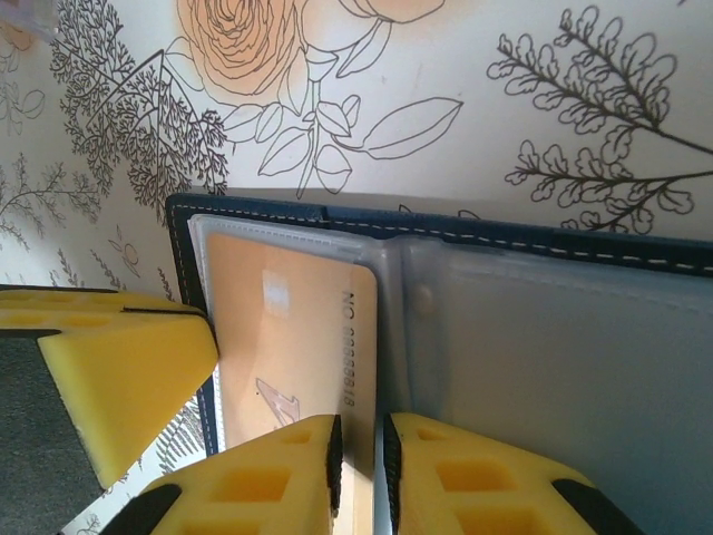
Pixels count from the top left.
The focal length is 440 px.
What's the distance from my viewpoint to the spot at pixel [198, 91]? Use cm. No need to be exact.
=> That's 11 cm.
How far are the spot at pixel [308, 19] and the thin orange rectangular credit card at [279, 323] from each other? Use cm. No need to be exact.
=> approx 7 cm
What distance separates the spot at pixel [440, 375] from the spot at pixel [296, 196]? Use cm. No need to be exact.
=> About 5 cm apart.
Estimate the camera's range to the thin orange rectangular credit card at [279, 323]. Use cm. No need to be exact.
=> Approximately 10 cm.
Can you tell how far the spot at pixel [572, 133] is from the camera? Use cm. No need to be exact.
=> Looks like 6 cm.
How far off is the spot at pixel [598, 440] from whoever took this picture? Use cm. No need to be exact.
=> 7 cm from the camera.
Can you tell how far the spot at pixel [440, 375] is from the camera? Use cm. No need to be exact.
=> The camera is 8 cm from the spot at pixel [440, 375].
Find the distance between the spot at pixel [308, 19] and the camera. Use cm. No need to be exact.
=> Close to 8 cm.
